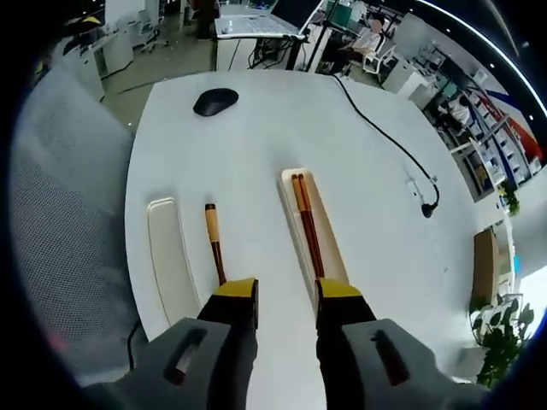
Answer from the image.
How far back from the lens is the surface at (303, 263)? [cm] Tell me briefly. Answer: Maybe 24.3cm.
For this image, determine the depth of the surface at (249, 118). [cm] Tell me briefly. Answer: Looks like 34.1cm.
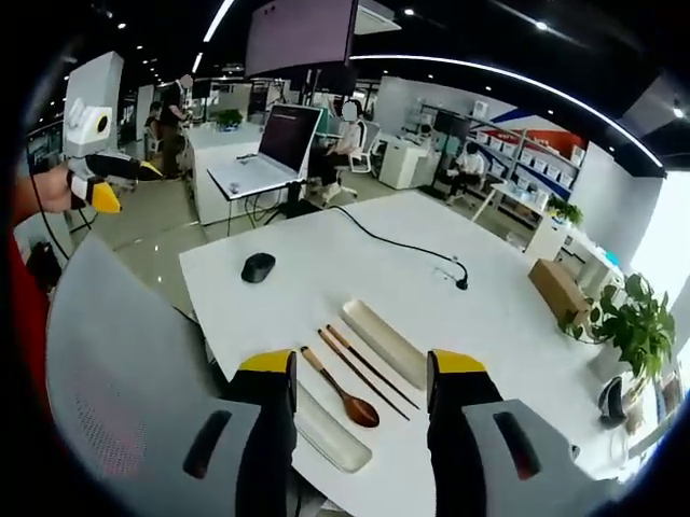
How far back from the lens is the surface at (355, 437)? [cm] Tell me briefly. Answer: Maybe 25.9cm.
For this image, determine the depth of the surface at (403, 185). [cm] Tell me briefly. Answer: Looks like 421.8cm.
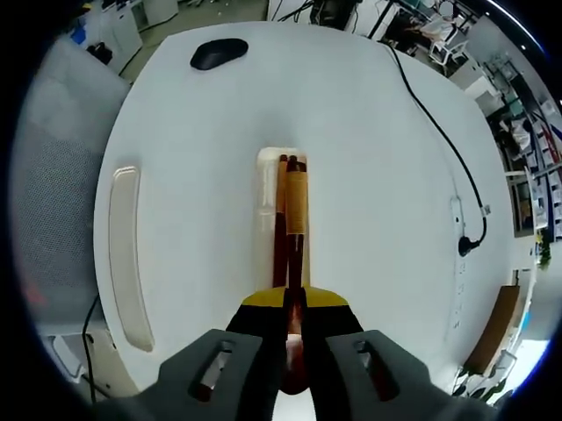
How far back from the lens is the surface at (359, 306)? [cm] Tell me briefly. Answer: Maybe 18.5cm.
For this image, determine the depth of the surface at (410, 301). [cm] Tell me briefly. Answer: Looks like 19.4cm.
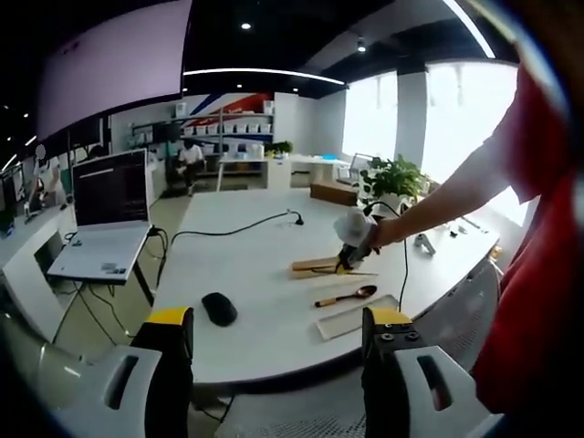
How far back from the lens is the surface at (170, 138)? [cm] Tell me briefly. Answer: Maybe 355.9cm.
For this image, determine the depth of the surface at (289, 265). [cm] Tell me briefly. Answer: Looks like 59.9cm.
